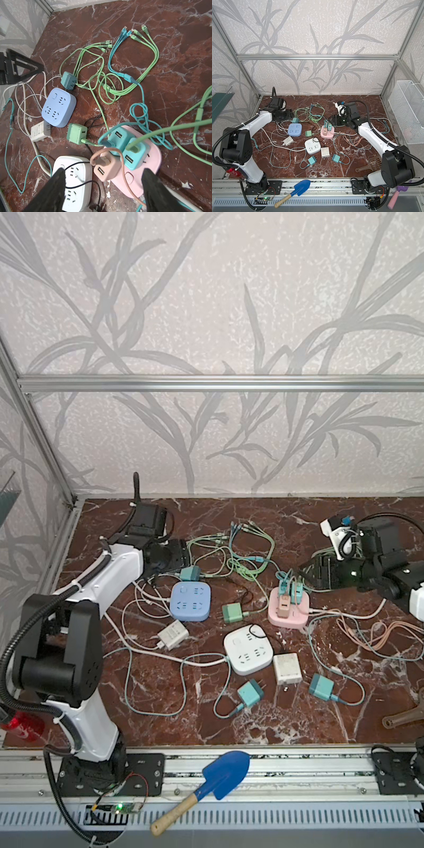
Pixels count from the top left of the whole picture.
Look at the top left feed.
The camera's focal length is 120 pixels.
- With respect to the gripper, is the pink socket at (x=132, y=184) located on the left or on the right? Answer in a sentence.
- In this image, the pink socket at (x=132, y=184) sits on the gripper's right.
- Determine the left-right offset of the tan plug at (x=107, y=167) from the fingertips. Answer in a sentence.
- I need to move sideways to line up with the tan plug at (x=107, y=167), and the move is 0.4 inches to the right.
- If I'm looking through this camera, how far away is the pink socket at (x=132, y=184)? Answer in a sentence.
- The pink socket at (x=132, y=184) sits 8.3 inches from the camera.
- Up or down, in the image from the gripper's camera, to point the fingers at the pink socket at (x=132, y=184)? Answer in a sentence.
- Aiming the end effector at the pink socket at (x=132, y=184) requires, in the camera image, a move down.
